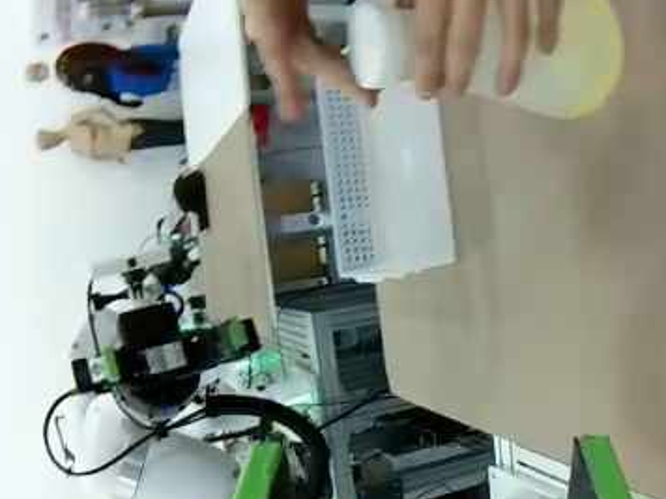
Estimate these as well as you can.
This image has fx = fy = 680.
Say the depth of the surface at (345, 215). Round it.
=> 0.95 metres
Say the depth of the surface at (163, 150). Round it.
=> 4.02 metres
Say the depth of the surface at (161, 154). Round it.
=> 4.02 metres
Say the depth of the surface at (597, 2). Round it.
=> 0.48 metres
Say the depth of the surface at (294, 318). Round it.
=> 2.01 metres
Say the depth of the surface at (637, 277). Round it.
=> 0.50 metres
